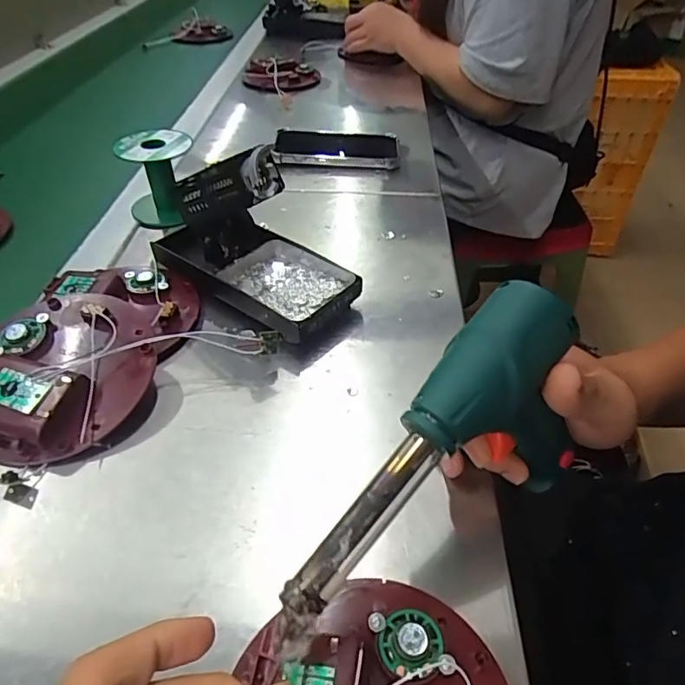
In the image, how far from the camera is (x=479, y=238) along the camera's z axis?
3.228 ft

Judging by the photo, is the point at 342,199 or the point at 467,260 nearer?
the point at 342,199

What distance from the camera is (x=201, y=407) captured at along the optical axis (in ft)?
1.109

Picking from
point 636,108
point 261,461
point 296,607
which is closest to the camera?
point 296,607

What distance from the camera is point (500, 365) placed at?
8.48 inches

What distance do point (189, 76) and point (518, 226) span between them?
726 millimetres

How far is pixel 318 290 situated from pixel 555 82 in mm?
628

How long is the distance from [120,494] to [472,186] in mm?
788

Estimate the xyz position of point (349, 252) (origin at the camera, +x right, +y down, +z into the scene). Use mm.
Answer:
(7, -82, 474)

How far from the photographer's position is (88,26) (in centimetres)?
107.3

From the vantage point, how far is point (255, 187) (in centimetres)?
35.1

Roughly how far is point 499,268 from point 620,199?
2.992ft

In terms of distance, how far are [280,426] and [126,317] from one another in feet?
0.452

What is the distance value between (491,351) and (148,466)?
0.213m

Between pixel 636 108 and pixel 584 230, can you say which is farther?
pixel 636 108

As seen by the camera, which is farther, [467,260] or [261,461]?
[467,260]

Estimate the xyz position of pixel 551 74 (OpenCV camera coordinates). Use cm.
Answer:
(31.4, -40.2, 76.6)

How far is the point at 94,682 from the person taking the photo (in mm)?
165

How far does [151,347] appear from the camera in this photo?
344 mm

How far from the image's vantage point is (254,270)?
1.409 ft

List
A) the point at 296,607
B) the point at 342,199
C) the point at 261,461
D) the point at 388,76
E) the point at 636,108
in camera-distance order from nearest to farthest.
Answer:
1. the point at 296,607
2. the point at 261,461
3. the point at 342,199
4. the point at 388,76
5. the point at 636,108

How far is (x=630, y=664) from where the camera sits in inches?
11.84

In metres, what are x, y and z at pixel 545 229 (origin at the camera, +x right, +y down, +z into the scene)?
(0.400, -0.222, 1.001)
